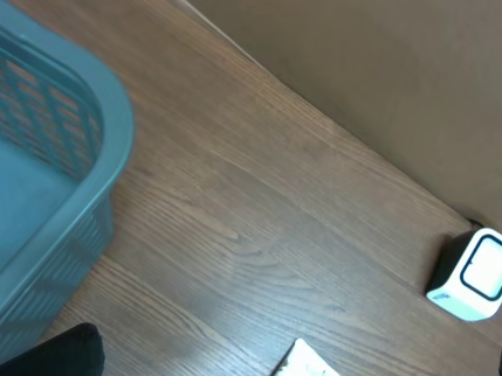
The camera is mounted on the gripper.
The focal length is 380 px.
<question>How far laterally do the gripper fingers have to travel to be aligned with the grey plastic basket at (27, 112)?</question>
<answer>9.9 inches left</answer>
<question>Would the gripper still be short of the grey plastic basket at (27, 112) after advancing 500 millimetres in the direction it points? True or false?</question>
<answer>false</answer>
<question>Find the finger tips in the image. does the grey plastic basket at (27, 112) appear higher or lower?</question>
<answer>higher</answer>
